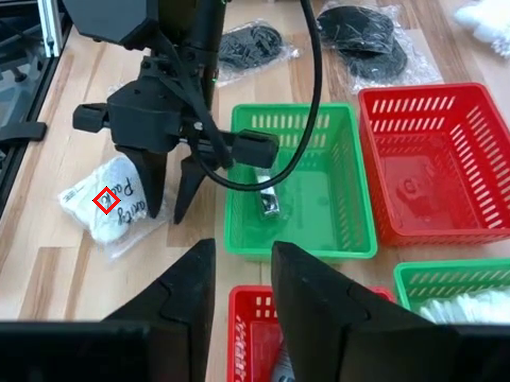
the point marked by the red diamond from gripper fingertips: 25.3 cm
